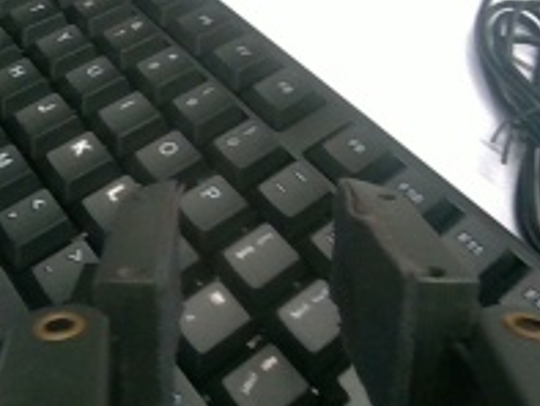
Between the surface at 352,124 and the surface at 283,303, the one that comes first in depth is the surface at 283,303.
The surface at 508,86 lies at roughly 20.6 centimetres from the camera.
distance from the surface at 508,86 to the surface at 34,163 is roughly 15.3 centimetres
